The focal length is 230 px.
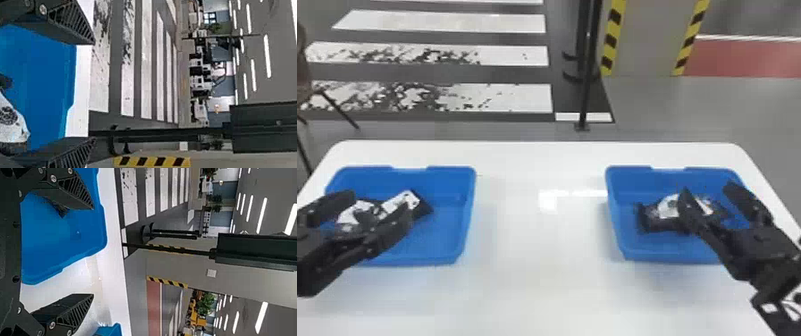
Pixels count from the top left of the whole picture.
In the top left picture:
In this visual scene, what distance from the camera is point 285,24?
4754 mm

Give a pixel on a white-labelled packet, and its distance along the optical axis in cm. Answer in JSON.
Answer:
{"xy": [3, 118], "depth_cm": 28.9}

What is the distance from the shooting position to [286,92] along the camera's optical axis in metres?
4.832

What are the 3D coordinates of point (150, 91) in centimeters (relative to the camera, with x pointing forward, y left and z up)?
(394.3, -5.5, -13.7)

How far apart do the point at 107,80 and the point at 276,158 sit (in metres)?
1.841

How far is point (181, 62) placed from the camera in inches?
297.64

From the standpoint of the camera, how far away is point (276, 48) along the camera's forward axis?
5408mm

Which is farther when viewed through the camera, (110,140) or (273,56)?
(273,56)

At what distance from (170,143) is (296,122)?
4.072 metres

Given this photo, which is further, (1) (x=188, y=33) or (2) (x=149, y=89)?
(1) (x=188, y=33)

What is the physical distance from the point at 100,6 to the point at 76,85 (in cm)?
196.9

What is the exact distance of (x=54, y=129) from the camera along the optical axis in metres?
0.364

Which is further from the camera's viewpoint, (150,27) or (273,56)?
(273,56)

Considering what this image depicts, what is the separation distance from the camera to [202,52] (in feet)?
30.430

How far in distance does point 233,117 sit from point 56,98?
4.459 ft

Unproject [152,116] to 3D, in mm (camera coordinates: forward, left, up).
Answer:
(3915, -71, -568)

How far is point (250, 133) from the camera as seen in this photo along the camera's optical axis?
4.613 feet

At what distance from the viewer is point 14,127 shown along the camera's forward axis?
0.299m
